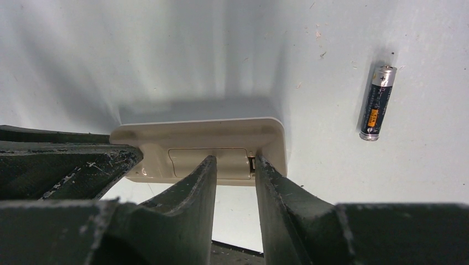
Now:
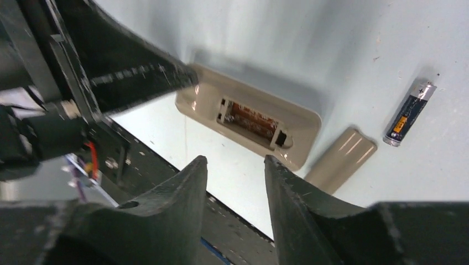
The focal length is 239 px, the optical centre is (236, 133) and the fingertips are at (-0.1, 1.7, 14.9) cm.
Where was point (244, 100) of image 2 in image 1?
[190, 142]
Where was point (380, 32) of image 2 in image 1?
[318, 25]
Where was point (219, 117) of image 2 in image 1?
[175, 171]
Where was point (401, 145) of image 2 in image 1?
[380, 137]
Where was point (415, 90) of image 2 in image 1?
[375, 78]
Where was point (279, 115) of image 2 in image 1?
[236, 141]
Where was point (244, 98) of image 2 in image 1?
[189, 140]
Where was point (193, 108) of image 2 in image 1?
[144, 174]
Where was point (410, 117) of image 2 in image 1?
[381, 108]
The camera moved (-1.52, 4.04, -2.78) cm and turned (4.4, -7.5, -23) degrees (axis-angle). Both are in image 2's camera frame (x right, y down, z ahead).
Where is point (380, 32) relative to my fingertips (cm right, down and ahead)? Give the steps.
Match in image 1: (318, 25)
Lens distortion: small
Corrected for the turn = (318, 25) rotated by (-4.4, 7.5, 23) degrees = (386, 88)
Parallax in y = 88 − 32 = 56 px
Pixels from centre = 88 − 133 = -45 px
Depth = (focal length × move down − pixels from centre × move ahead) ÷ parallax = (239 × 4.04 − (-45) × (-2.78)) ÷ 56 = (965.56 − 125.1) ÷ 56 = 840.46 ÷ 56 = 15.0 cm
Right of the camera ≈ 9.2 cm
Down from the camera ≈ -6.4 cm
Offset = (right, down, depth) − fingertips = (9.2, -6.4, 15.0) − (-0.1, 1.7, 14.9) = (9.3, -8.1, 0.1) cm
Would closing now pinch that exact spot? no
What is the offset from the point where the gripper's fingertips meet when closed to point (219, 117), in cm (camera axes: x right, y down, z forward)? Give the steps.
Match in image 1: (175, 171)
Lens distortion: small
Corrected for the turn = (175, 171) rotated by (-4.4, 7.5, 23) degrees = (193, 168)
Parallax in y = 168 − 117 = 51 px
Pixels from centre = 168 − 133 = 35 px
Depth = (focal length × move down − pixels from centre × move ahead) ÷ parallax = (239 × 4.04 − 35 × (-2.78)) ÷ 51 = (965.56 − (-97.3)) ÷ 51 = 1062.86 ÷ 51 = 20.8 cm
Right of the camera = (x − centre x) × depth ÷ focal length = (219 − 236) × 20.8 ÷ 239 = -1.5 cm
Down from the camera = (y − centre y) × depth ÷ focal length = (117 − 133) × 20.8 ÷ 239 = -1.4 cm
Offset = (right, down, depth) − fingertips = (-1.5, -1.4, 20.8) − (-0.1, 1.7, 14.9) = (-1.4, -3.1, 5.9) cm
Would closing now pinch that exact spot? no
